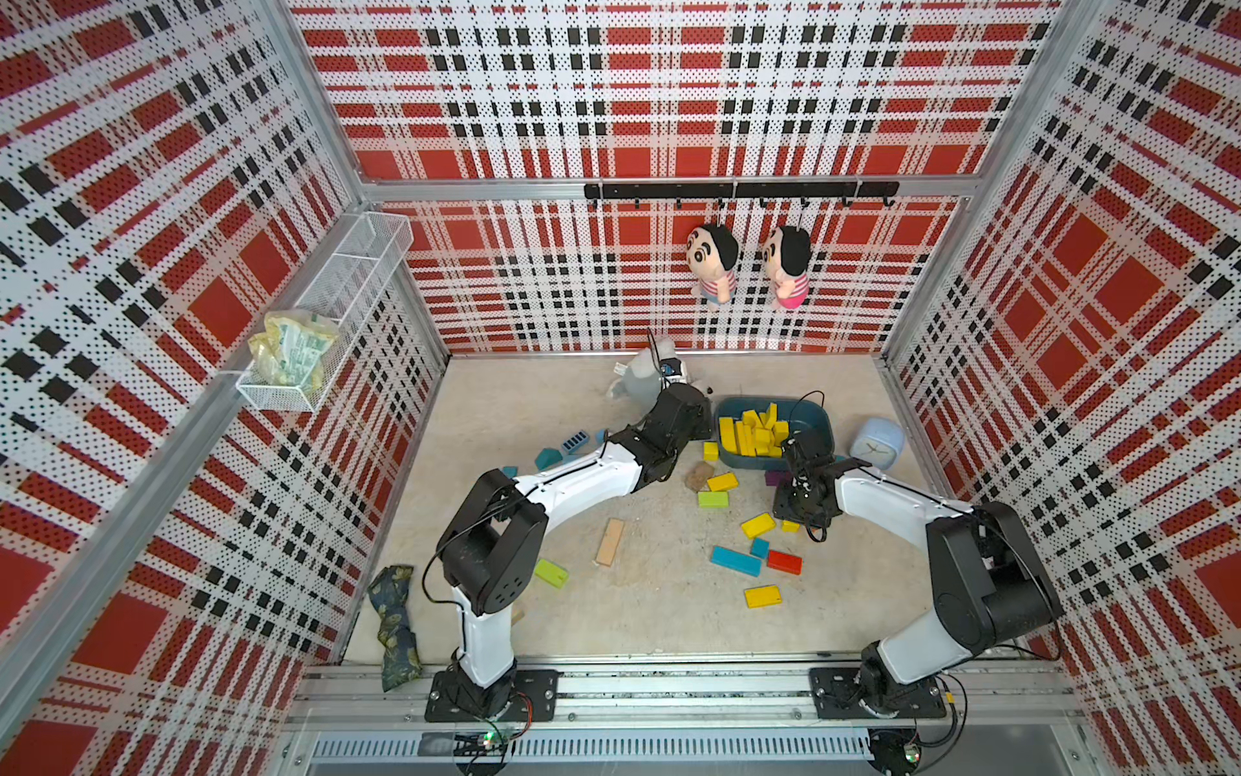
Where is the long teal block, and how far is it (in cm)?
(728, 559), 89.2 cm
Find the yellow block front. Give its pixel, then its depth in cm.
(764, 596), 84.6 cm
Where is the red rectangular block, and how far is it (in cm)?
(790, 565), 88.6 cm
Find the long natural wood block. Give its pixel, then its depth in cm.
(606, 555), 89.2 cm
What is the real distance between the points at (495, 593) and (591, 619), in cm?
40.4
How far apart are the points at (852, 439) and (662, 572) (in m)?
0.49
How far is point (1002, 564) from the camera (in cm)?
50.2
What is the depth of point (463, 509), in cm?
51.4
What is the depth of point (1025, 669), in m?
0.78
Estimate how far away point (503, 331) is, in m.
1.23
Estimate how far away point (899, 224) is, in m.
1.00
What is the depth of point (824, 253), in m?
1.06
